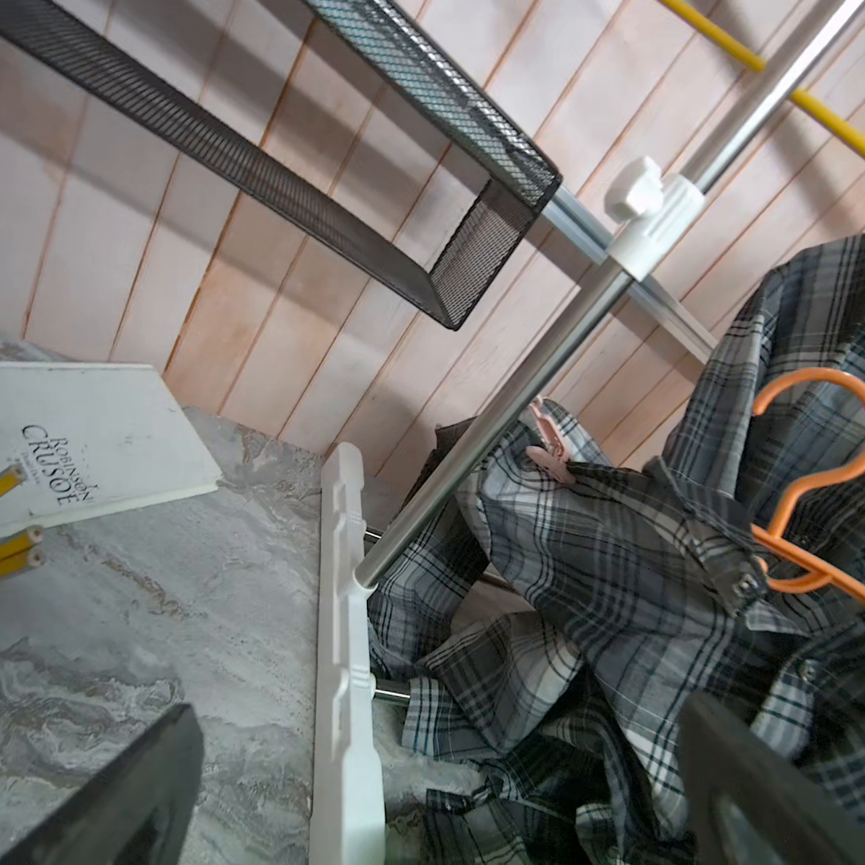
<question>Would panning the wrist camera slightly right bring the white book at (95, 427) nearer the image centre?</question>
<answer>No</answer>
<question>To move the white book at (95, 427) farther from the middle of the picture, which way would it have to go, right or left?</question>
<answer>Left</answer>
